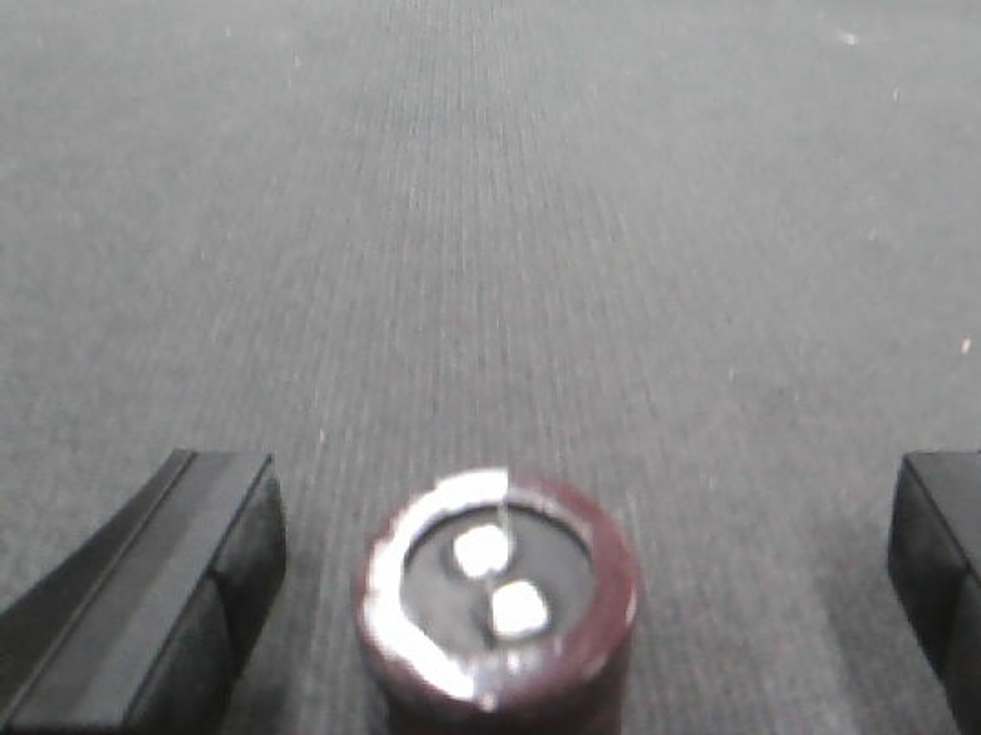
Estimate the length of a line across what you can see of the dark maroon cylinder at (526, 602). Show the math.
Real size ≈ 2.9 cm
Edges: (355, 602), (637, 602)
Size in pixels = 637 − 355 = 282 px
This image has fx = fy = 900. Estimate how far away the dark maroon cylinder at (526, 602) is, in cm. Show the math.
Distance from the camera = focal length × real size / size in pixels = 900 × 2.9 / 282 = 9.3 cm
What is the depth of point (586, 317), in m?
0.210
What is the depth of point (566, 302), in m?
0.213
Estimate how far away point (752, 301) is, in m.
0.226
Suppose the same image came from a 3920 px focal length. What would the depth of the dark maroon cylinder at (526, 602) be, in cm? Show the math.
Distance from the camera = focal length × real size / size in pixels = 3920 × 2.9 / 282 = 40.3 cm
